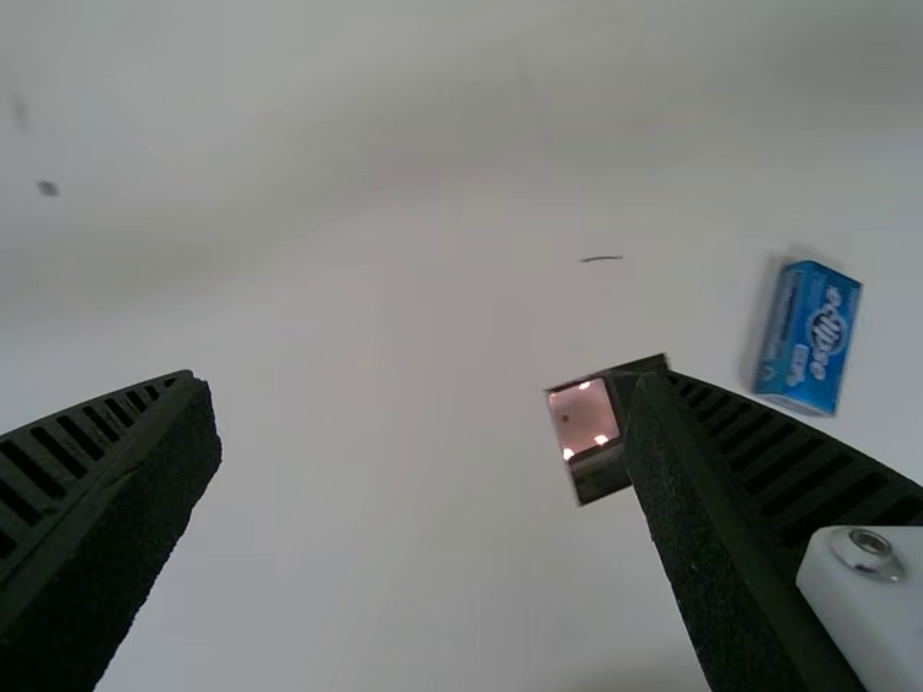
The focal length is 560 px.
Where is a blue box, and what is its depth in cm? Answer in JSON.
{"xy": [811, 339], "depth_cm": 29.2}
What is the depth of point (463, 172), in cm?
27.6
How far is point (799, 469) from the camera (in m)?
0.083
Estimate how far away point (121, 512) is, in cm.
8.0
